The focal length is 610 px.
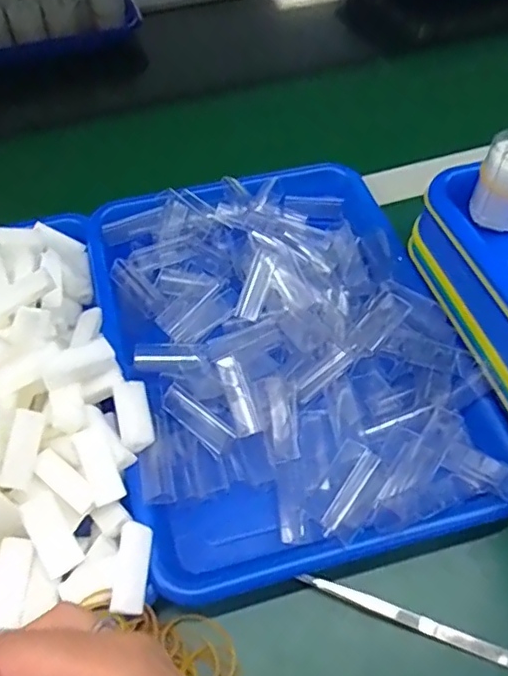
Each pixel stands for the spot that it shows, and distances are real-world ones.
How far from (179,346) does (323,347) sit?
0.106m

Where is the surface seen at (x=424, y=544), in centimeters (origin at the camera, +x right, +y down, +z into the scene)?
(10.7, 13.0, 39.8)

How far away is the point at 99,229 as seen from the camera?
0.504 metres

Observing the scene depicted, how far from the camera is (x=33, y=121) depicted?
2.630 ft

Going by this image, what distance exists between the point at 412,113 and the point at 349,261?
52.2 centimetres

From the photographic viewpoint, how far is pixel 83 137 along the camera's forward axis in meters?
0.856

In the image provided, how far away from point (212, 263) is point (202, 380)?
0.368 feet

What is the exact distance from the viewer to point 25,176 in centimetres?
87.1

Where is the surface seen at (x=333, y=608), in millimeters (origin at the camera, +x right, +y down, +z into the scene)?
(47, 162, 376)

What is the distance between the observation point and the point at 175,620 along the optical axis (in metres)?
0.366

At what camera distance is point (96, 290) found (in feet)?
1.576

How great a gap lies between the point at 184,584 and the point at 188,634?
1.18 inches

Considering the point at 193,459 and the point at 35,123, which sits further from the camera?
the point at 35,123

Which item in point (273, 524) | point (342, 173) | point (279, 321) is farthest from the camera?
point (342, 173)

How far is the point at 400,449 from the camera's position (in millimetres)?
413

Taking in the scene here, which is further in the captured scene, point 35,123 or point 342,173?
point 35,123

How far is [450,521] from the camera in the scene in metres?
0.377

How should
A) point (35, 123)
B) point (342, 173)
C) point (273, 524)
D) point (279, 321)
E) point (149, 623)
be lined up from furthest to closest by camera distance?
point (35, 123) → point (342, 173) → point (279, 321) → point (273, 524) → point (149, 623)

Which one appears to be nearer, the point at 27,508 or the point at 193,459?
the point at 27,508

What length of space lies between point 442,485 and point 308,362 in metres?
0.119

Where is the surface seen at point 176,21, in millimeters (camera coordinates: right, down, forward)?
(-104, -426, 795)

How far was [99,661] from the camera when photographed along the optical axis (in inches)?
8.23

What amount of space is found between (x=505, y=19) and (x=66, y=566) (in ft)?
3.055
